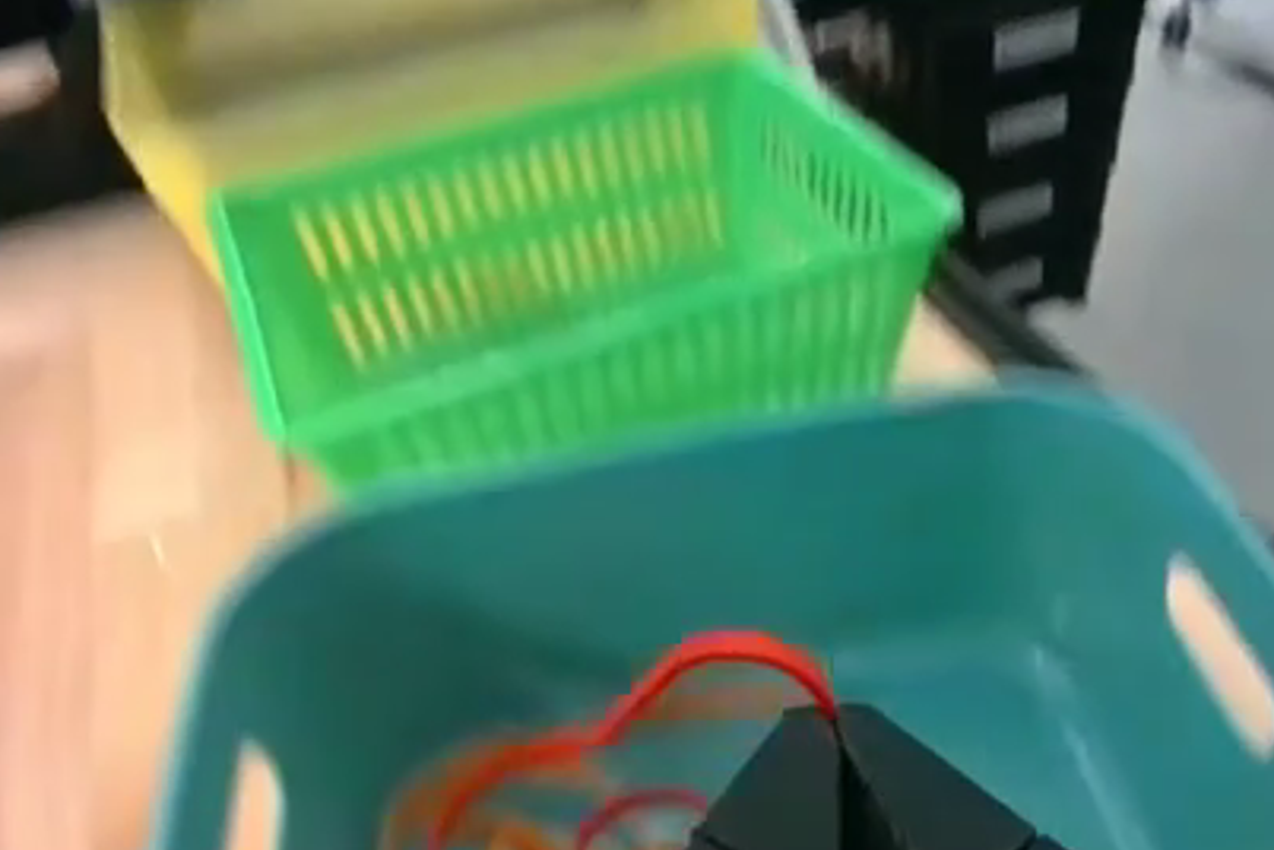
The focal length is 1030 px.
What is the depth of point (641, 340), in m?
0.205
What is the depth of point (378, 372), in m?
0.285
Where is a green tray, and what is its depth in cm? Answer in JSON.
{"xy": [616, 268], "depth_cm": 30.4}
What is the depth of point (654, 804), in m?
0.186
